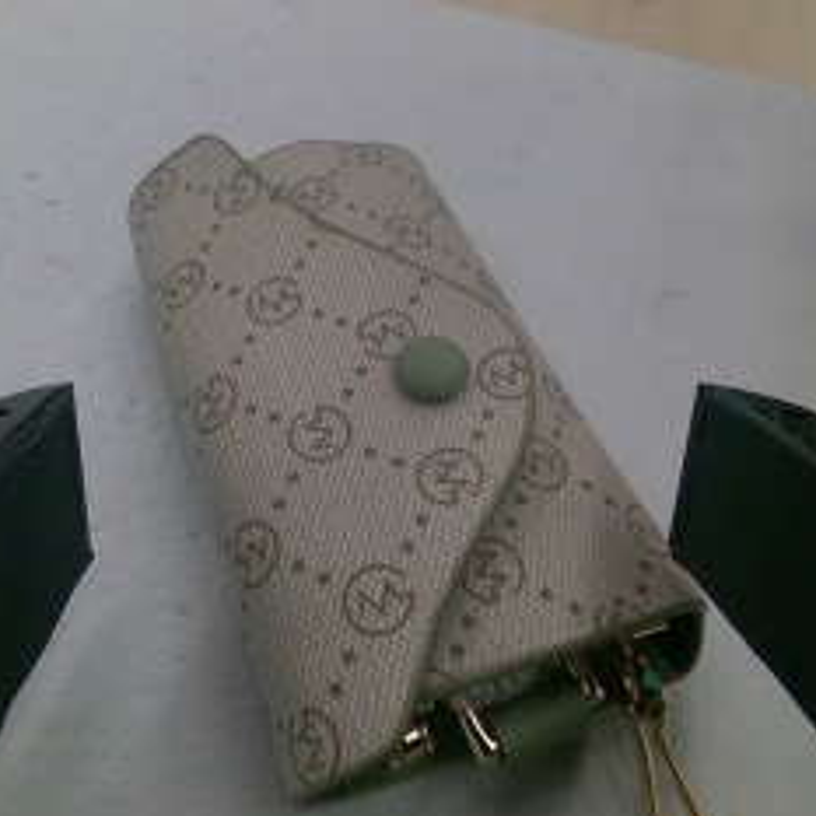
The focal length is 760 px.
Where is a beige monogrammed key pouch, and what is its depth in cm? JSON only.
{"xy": [464, 583], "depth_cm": 9.2}
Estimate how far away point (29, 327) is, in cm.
14.7
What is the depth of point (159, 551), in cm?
12.1
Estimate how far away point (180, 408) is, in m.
0.12
